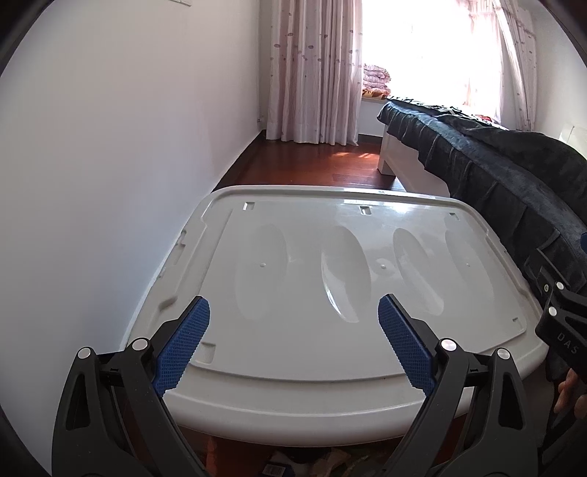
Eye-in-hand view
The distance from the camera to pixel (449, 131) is 59.3 centimetres.
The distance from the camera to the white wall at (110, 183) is 39.2 centimetres.
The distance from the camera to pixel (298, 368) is 20.4 centimetres.
